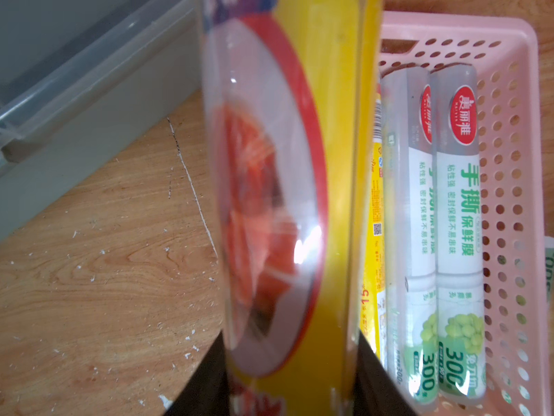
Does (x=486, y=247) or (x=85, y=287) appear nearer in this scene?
(x=486, y=247)

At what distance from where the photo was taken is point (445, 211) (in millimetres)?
213

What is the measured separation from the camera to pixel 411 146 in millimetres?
211

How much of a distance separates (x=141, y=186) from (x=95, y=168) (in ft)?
0.142

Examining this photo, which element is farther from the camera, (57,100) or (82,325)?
(82,325)

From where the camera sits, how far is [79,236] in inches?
9.86

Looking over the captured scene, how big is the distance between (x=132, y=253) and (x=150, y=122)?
127 millimetres

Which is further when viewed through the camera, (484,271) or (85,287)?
(85,287)

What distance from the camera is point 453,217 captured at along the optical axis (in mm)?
212

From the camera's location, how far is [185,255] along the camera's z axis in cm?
25.4

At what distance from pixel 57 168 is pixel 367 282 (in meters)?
0.281

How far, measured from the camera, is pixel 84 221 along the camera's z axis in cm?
25.1

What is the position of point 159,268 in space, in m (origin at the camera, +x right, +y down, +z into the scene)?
(-0.122, 0.059, 0.253)

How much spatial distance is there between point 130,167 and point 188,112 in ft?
0.265

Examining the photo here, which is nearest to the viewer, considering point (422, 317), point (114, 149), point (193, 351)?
point (422, 317)

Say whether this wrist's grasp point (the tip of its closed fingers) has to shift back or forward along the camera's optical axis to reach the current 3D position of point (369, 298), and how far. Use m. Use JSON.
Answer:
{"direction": "forward", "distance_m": 0.121}

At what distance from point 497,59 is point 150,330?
41.9cm

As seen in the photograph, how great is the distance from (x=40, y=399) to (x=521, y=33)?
544mm

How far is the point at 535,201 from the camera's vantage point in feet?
0.591

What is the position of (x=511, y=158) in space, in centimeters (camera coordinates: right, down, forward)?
(21.0, -4.2, 19.6)

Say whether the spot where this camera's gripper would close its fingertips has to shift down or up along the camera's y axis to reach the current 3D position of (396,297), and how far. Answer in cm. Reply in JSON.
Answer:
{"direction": "down", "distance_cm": 3.1}

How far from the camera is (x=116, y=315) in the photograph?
0.253m

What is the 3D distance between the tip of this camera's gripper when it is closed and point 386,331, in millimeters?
174

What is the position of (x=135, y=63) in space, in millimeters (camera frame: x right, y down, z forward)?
(-91, -88, 154)

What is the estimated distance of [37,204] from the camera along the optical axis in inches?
8.94

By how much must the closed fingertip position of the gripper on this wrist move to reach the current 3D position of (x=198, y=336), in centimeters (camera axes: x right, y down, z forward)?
(-8.8, 7.9, 15.8)

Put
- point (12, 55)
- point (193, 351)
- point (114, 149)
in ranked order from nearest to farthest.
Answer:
1. point (12, 55)
2. point (114, 149)
3. point (193, 351)
